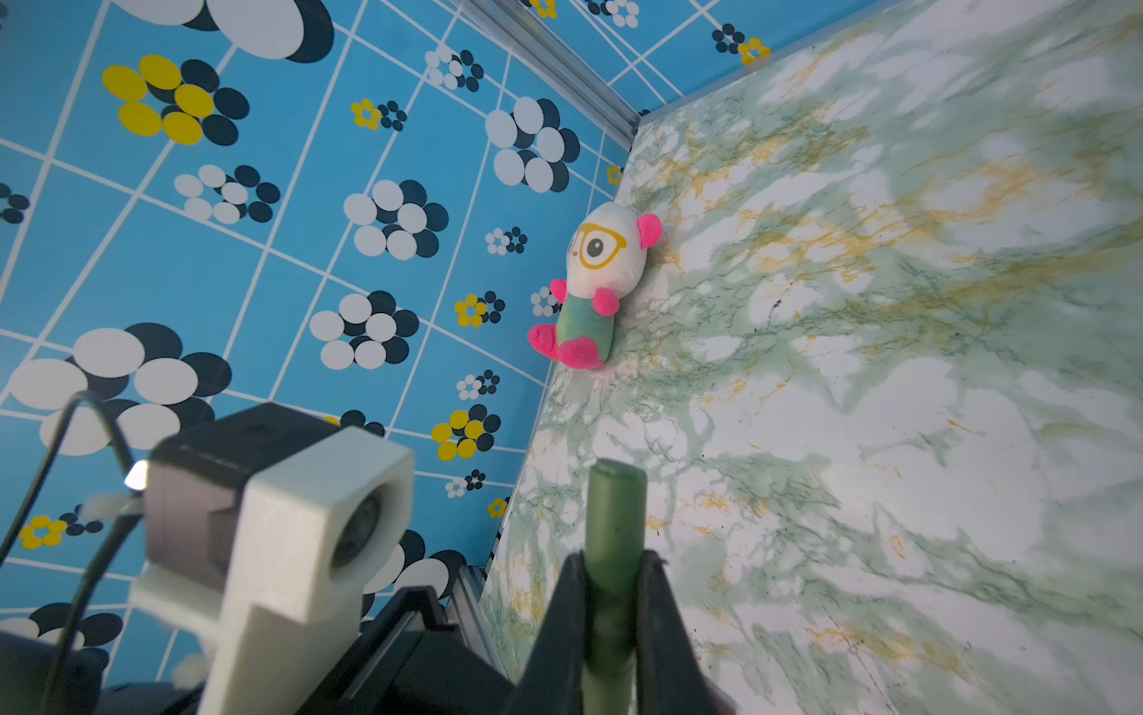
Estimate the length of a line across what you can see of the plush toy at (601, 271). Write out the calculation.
Actual span ≈ 18.3 cm
Opposite edges: (560, 362), (630, 209)
Span in pixels = √((630 - 560)² + (362 - 209)²) = 168 px
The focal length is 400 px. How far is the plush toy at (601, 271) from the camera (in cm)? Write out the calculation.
Distance from the camera = focal length · actual span / span in pixels = 400 · 18.3 / 168 = 43.6 cm
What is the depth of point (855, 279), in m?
0.288
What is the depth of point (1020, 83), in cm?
24.5
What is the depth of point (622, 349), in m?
0.476
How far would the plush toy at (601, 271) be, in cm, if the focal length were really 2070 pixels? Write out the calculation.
Distance from the camera = focal length · actual span / span in pixels = 2070 · 18.3 / 168 = 225.5 cm
